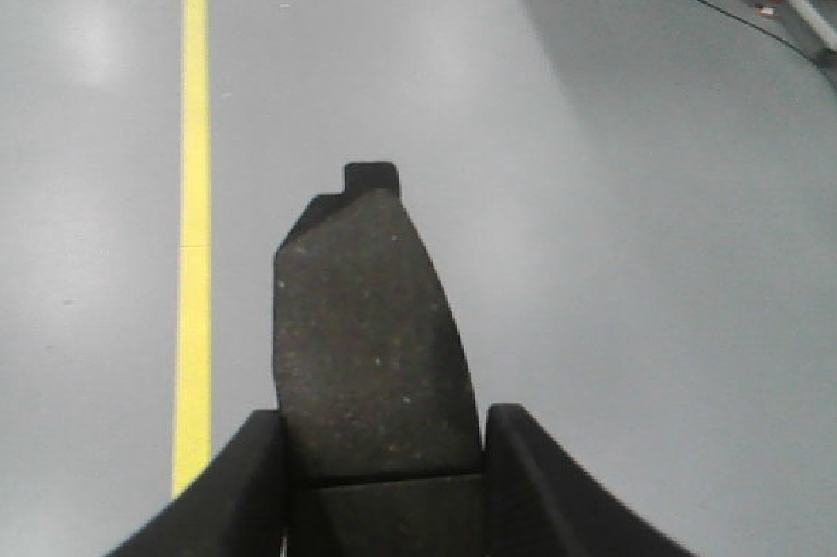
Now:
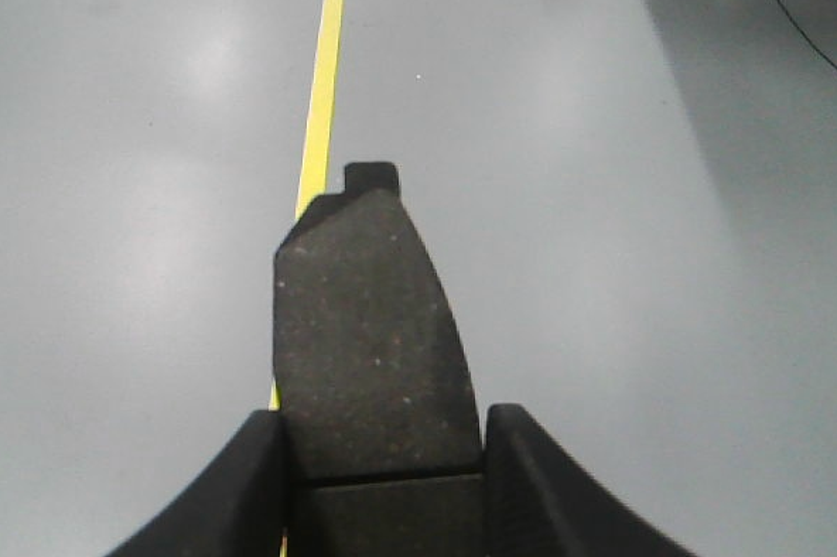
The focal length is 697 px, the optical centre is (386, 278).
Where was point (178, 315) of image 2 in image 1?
[80, 225]
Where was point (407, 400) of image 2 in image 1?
moved
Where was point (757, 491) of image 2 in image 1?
[598, 305]
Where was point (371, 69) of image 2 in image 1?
[238, 6]
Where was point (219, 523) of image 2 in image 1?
on the gripper
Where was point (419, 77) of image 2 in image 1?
[284, 9]
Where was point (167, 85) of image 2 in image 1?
[43, 33]
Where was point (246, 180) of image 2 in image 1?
[130, 108]
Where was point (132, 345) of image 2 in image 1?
[38, 253]
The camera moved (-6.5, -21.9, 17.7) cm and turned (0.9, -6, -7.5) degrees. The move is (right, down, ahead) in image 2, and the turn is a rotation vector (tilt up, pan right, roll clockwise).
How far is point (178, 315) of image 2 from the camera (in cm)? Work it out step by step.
Same point in image 1: (80, 225)
Lens distortion: small
Without the rotation = (80, 225) rotated by (-0.9, 6, 7.5) degrees = (172, 205)
Shift in y = 205 - 315 = -110 px
Pixels from centre = 205 - 278 = -73 px
Depth = (focal length * move down - pixels from centre * move ahead) / shift = (697 * (-21.9) - (-73) * 17.7) / (-110) = (-15264.3 - (-1292.1)) / (-110) = -13972.2 / (-110) = 127.0 cm
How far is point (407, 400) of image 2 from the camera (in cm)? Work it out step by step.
Same point in image 1: it moved, so can't triangulate
Estimated depth ≈ 11.8 cm
